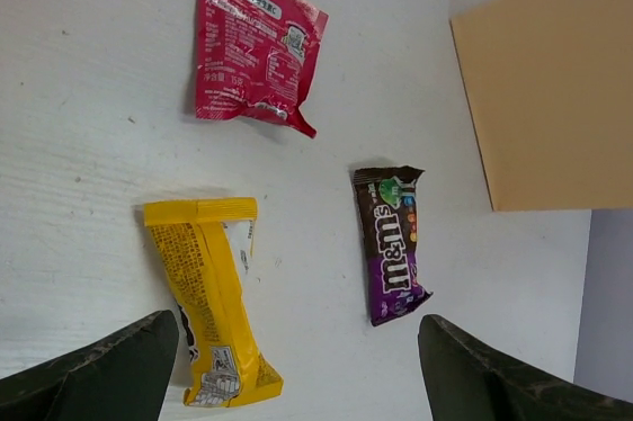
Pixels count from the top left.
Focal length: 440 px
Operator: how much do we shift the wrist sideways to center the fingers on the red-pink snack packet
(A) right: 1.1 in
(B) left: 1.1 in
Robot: B
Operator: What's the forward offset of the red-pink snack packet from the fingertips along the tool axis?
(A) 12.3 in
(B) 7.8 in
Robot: B
